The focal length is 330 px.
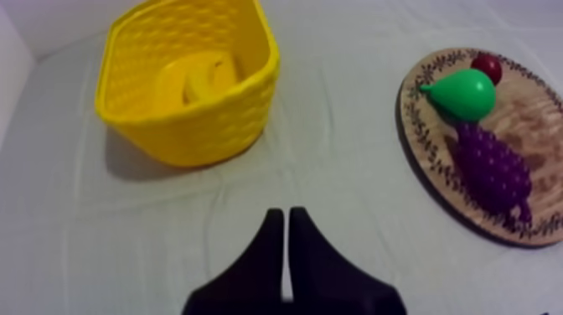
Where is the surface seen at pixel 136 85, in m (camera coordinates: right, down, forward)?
(-0.195, -0.100, 0.400)

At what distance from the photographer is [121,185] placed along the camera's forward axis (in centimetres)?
37.4

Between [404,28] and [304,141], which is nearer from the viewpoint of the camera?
[304,141]

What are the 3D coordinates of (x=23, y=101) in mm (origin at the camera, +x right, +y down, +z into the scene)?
(-530, -120, 503)

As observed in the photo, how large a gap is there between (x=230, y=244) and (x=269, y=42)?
207mm

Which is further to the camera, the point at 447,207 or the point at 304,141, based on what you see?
the point at 304,141

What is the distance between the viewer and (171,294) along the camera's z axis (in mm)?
295

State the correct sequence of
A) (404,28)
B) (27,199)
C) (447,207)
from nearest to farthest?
(447,207) < (27,199) < (404,28)

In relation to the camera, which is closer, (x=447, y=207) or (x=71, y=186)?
(x=447, y=207)

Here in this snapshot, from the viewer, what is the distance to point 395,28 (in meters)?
0.501

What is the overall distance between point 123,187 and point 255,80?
223mm

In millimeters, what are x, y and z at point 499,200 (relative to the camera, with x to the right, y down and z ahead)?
(235, 44, 289)

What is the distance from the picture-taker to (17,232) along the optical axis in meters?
0.345

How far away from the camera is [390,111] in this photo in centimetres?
40.1

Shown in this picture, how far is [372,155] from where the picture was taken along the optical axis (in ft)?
1.204

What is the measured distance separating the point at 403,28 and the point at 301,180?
0.342 m

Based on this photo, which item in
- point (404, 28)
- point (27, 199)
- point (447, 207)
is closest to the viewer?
point (447, 207)

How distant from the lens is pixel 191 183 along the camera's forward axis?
36.8cm

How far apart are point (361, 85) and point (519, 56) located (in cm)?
33.6

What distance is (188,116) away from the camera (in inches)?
10.88

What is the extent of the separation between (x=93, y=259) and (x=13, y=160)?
28.7 cm

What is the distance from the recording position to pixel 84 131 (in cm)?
43.4

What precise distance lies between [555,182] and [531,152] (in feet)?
0.176
